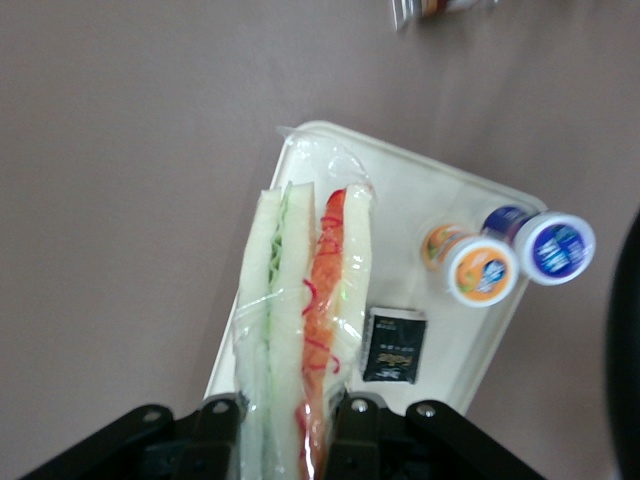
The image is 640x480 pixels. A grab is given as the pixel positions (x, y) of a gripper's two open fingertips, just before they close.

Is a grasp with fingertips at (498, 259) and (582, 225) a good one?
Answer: No

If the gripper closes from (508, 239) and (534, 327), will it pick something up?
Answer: No

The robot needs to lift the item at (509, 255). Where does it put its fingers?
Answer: [[498, 204], [522, 297]]

